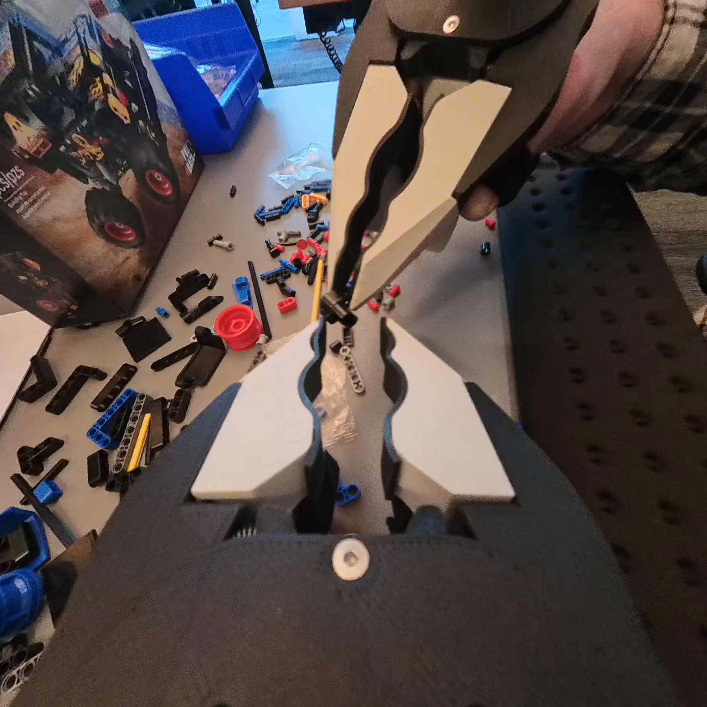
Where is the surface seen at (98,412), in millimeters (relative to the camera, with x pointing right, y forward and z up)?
(-189, 221, -44)

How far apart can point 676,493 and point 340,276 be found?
0.182m

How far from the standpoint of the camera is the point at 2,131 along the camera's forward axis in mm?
181

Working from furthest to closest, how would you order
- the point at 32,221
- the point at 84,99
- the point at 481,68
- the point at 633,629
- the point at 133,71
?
the point at 133,71, the point at 84,99, the point at 32,221, the point at 481,68, the point at 633,629

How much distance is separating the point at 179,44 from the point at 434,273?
0.571m

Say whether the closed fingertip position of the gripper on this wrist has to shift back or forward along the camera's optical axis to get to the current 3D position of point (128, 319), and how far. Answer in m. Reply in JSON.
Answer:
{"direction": "forward", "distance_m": 0.103}

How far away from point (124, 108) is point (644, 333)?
0.446 meters

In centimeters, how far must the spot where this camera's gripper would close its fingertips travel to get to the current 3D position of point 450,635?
12.4

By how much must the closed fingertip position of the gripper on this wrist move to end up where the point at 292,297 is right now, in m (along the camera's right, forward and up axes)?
(-0.052, 0.101, 0.032)

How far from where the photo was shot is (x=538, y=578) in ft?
0.164

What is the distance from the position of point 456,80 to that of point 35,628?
33.9cm

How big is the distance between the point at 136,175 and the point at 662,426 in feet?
1.423

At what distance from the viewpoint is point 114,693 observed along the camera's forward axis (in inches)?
1.45

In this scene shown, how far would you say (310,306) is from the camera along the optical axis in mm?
247

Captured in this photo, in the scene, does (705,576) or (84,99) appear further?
(84,99)

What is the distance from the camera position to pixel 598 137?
0.607 feet

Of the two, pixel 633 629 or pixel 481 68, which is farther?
pixel 481 68

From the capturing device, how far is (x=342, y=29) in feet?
8.649

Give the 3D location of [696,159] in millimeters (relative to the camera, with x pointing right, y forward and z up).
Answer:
(218, 188, 123)

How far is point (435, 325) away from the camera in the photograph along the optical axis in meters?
0.220

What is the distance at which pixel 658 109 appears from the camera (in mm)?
170

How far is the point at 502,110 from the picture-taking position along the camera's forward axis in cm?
10.9

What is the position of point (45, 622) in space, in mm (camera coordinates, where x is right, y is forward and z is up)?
(-163, 157, -142)

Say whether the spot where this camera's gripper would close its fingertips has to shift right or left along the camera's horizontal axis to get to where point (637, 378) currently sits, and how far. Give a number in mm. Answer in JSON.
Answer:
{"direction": "right", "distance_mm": 154}

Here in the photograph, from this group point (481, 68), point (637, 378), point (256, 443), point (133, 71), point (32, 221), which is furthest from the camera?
point (133, 71)

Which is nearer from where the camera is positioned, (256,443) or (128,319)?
(256,443)

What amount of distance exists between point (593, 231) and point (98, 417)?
390mm
